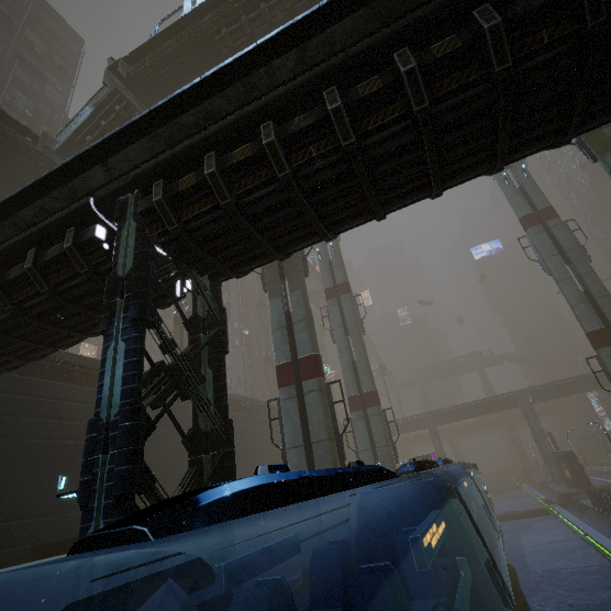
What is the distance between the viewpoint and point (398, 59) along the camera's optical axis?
5782 millimetres

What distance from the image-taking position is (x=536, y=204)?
24.4m

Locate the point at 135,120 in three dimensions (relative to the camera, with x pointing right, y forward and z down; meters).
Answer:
(-3.48, 7.19, -3.81)

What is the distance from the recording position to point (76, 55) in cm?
4453

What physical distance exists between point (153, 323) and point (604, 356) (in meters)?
24.0

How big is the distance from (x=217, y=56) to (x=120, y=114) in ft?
23.7

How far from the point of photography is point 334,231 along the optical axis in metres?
8.31

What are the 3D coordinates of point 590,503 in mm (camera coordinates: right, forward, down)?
(23497, 28855, 16300)

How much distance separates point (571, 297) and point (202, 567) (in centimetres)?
2439

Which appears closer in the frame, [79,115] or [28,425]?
[28,425]

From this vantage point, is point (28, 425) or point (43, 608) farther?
point (28, 425)

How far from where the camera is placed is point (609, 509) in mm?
23674

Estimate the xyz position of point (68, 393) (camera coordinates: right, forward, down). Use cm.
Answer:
(-1225, 1877, 456)

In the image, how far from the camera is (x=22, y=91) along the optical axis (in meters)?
33.8

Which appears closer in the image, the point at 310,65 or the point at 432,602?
the point at 432,602

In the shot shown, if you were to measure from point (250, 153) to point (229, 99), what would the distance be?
4.59 feet

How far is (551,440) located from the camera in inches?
1726

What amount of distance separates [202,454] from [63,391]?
569 inches

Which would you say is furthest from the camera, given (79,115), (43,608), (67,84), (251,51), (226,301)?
(226,301)

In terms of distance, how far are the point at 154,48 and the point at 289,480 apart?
2673 cm

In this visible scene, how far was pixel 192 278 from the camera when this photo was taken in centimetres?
916

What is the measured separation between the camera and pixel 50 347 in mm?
11050

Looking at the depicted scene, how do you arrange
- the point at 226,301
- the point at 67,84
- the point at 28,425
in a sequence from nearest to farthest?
the point at 28,425, the point at 67,84, the point at 226,301
